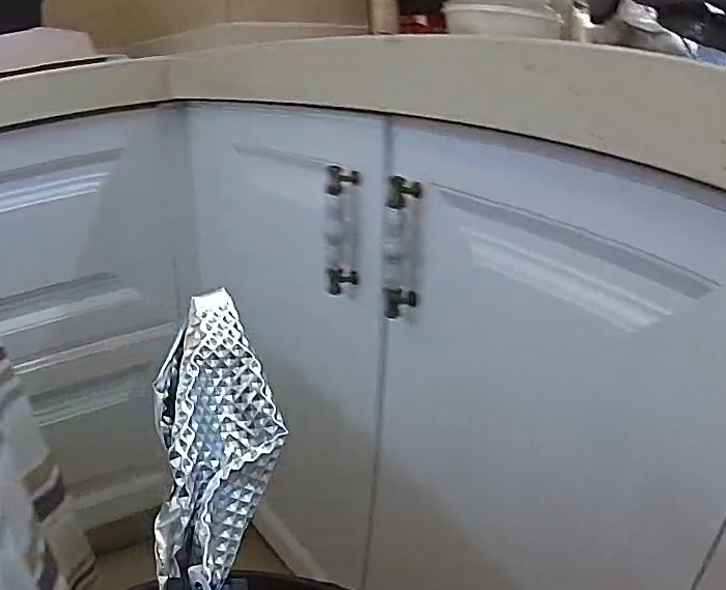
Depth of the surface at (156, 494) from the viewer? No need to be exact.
About 964 millimeters
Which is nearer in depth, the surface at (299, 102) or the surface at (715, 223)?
The surface at (715, 223)
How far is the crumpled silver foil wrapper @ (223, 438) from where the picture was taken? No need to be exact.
About 133 millimeters
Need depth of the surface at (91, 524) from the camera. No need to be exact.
About 902 millimeters
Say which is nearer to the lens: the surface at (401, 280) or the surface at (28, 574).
The surface at (28, 574)
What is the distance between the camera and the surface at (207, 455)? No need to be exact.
About 132 millimeters
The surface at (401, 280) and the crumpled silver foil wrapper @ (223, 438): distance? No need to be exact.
About 401 millimeters
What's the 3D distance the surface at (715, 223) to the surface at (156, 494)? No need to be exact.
About 915 millimeters
